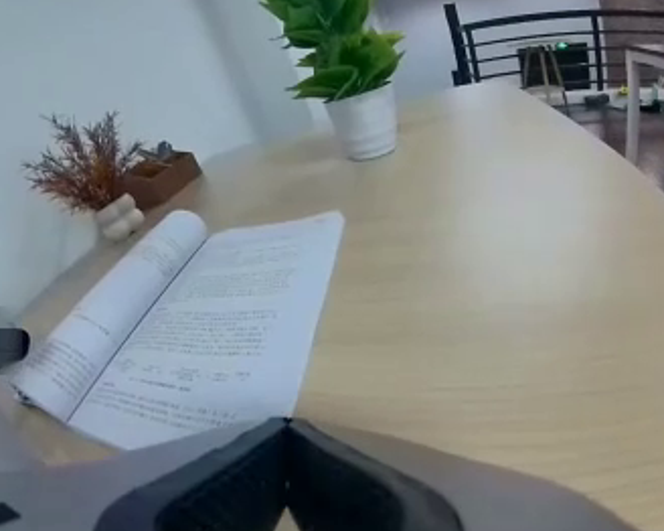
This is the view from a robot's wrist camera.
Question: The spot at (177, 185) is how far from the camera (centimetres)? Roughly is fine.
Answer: 74 centimetres

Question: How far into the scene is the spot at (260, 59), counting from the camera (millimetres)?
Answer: 1234 millimetres

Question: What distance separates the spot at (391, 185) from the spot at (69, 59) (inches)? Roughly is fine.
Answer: 37 inches

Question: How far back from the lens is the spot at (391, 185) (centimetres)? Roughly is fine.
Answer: 34 centimetres

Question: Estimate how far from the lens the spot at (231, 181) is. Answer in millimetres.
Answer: 611 millimetres

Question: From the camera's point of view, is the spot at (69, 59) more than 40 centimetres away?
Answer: yes

